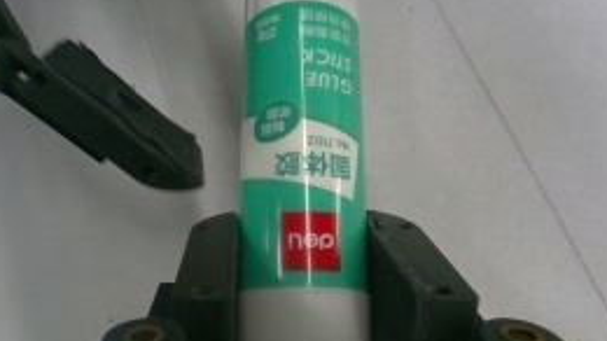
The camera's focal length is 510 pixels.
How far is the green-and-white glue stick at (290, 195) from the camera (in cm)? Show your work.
True size ~ 2.0 cm
Opposite edges: (241, 195), (365, 195)
Apparent size = 365 - 241 = 124 px
Distance = focal length * true size / apparent size = 510 * 2.0 / 124 = 8.2 cm
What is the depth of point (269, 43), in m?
0.086
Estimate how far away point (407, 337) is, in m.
0.071
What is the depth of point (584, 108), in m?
0.142
